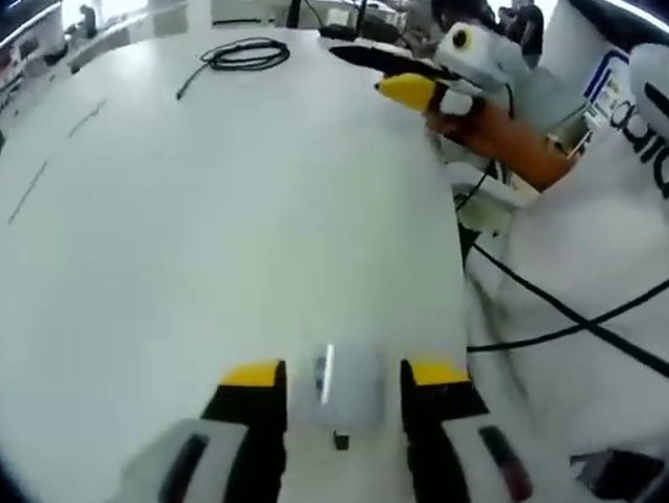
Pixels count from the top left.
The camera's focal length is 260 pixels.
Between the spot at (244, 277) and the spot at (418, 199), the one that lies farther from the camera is the spot at (418, 199).
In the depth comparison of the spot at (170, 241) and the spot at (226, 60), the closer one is the spot at (170, 241).
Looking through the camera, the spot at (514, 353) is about 8.4 inches away.
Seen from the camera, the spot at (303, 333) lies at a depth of 6.3 inches.
